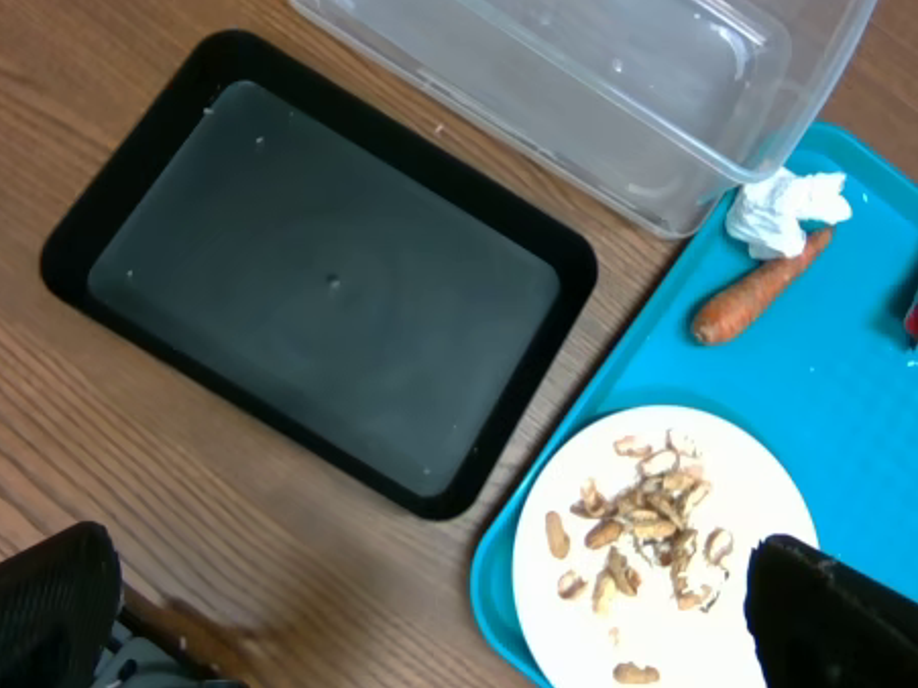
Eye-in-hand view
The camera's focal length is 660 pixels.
quick check: the plate located at <699, 644> left or right of the tool tip
[A] right [B] left
=> A
Is the black tray located at <281, 243> on the gripper's right or left side?
[A] left [B] right
=> A
fingertips to the black tray located at <281, 243>, forward component along the gripper's pointing direction only?
[A] 443 millimeters [B] 310 millimeters [C] 908 millimeters [D] 635 millimeters
=> B
